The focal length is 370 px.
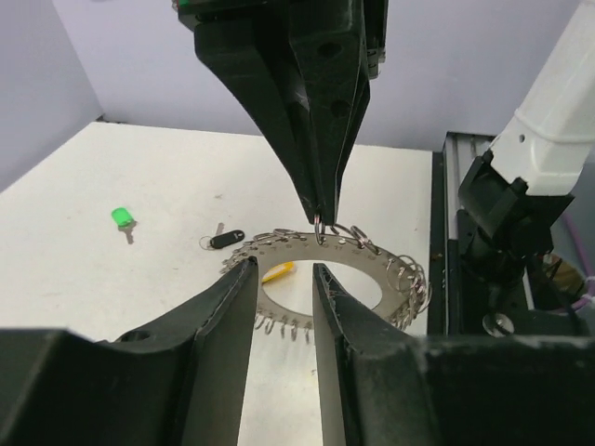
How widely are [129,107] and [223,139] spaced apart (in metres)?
0.272

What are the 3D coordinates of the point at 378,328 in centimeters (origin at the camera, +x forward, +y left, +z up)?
(8.2, -1.9, -2.3)

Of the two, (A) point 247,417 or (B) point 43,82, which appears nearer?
(A) point 247,417

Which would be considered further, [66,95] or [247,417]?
[66,95]

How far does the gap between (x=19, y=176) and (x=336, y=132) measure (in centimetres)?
72.8

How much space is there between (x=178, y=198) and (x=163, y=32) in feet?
1.060

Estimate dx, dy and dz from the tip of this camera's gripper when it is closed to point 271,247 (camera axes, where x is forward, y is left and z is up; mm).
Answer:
(70, 9, 5)

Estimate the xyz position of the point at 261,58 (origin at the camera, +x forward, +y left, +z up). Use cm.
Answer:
(12.2, 1.1, 5.7)

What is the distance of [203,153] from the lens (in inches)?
26.02

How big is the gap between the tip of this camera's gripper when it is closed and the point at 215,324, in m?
0.069

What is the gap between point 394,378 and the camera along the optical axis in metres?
0.034

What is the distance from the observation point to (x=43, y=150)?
0.700 metres

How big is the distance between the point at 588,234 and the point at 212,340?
1.845 ft

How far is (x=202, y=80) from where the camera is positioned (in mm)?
704

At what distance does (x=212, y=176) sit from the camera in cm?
61.2

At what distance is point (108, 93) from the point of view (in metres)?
0.786

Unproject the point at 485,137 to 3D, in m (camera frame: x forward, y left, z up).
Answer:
(0.638, -0.334, 0.157)

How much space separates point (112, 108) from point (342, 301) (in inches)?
34.56

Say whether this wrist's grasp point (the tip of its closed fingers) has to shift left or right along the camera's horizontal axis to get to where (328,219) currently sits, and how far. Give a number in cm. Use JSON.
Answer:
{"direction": "right", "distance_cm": 2.3}

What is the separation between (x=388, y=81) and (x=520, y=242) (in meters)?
0.381

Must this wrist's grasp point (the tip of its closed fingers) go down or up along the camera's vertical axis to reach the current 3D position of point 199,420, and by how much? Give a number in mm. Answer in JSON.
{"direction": "down", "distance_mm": 20}

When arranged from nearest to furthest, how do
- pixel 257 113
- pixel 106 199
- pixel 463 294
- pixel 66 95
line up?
pixel 257 113 → pixel 463 294 → pixel 106 199 → pixel 66 95

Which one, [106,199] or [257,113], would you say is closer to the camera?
[257,113]

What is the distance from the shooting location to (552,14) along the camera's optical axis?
0.490 m

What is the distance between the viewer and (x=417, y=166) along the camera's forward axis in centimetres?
59.2

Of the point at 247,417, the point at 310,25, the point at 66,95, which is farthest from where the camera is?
the point at 66,95

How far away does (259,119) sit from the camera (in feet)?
0.518
